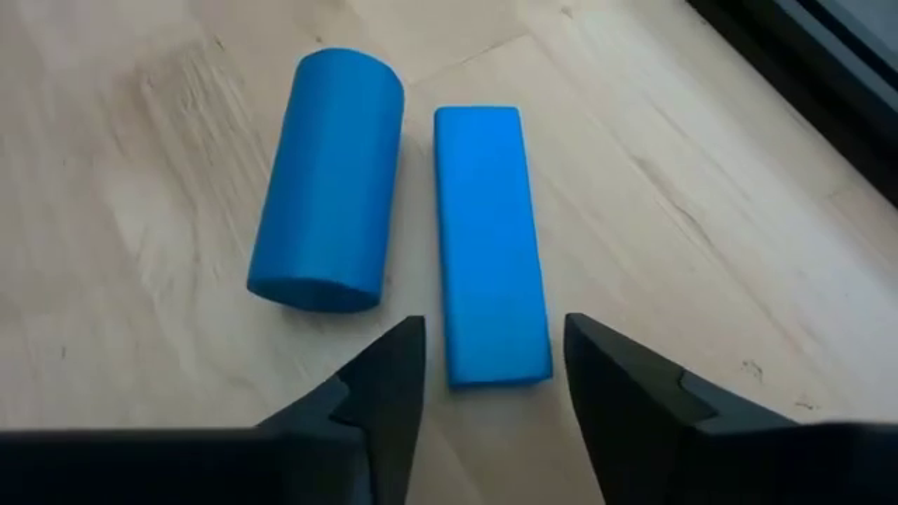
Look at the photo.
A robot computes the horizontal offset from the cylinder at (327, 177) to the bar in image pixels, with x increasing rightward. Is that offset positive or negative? Positive.
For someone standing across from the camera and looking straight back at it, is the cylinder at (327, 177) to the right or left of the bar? Right.
